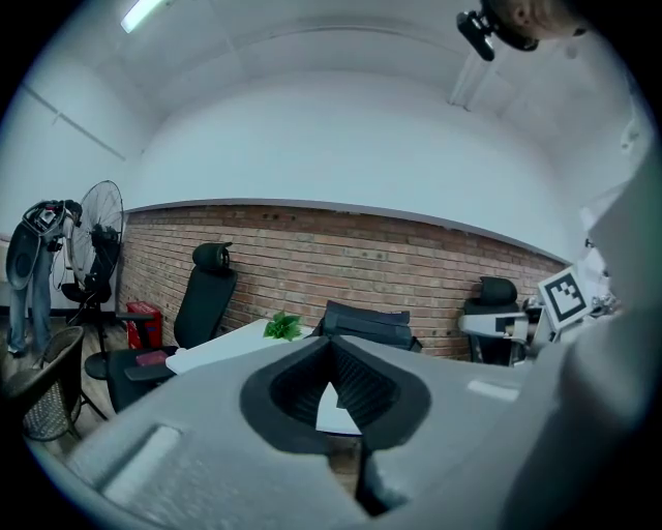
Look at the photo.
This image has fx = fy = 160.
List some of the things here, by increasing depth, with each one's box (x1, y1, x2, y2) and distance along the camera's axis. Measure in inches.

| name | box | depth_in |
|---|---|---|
| black bag | [310, 301, 422, 352] | 17.8 |
| green leafy plant | [264, 312, 302, 342] | 24.9 |

